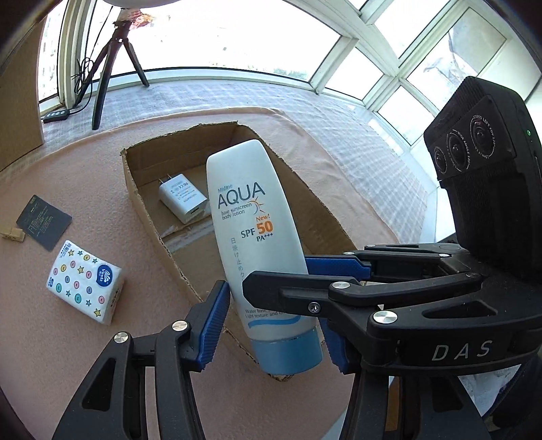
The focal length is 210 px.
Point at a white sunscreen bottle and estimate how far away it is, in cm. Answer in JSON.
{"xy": [254, 228], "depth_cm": 10.7}
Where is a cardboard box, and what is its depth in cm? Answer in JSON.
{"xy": [187, 249], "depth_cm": 20.6}
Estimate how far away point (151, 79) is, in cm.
33.0
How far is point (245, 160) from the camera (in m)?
0.111
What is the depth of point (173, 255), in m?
0.197
